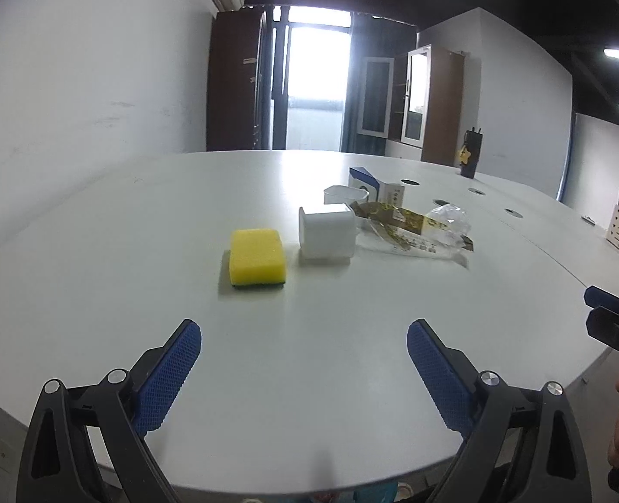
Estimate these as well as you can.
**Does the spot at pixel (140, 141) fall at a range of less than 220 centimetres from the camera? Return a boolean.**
true

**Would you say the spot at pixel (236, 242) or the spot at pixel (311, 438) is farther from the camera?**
My answer is the spot at pixel (236, 242).

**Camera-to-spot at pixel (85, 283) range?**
23.3 centimetres.

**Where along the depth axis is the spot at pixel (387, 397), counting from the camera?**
Somewhere near 16.1 centimetres.

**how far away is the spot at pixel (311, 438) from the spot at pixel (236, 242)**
My estimate is 21.5 centimetres.

